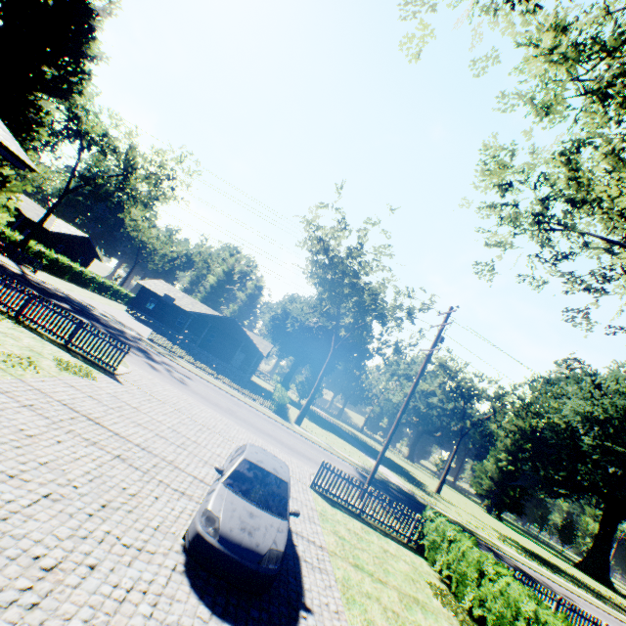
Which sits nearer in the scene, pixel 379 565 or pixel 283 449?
pixel 379 565

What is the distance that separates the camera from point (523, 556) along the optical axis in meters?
31.3

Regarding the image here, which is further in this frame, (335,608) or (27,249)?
(27,249)

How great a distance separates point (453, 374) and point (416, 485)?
17.4 meters

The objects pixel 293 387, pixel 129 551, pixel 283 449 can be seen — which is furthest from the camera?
pixel 293 387

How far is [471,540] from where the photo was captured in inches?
492

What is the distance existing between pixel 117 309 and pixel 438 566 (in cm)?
4368

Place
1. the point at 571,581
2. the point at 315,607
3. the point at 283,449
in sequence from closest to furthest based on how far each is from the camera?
the point at 315,607, the point at 283,449, the point at 571,581

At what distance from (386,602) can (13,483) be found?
8912mm

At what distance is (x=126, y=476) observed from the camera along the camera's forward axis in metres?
7.12

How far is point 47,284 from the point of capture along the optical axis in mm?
27875

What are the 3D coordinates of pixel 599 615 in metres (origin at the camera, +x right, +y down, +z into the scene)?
(21.24, 22.47, 23.23)

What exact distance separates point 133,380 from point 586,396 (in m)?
67.7

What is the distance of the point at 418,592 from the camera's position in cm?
984

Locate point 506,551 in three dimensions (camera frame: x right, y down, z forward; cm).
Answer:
(1693, 2088, 2744)

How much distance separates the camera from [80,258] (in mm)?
52031

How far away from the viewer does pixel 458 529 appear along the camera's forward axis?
12992 millimetres

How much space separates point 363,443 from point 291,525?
5061 centimetres

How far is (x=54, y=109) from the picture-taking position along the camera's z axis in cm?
1728

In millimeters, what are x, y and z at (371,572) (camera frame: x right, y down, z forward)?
(1734, 7739, 9328)

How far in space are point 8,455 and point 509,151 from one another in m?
18.1

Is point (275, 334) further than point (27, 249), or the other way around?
point (275, 334)

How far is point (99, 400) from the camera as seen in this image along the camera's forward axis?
33.8 ft
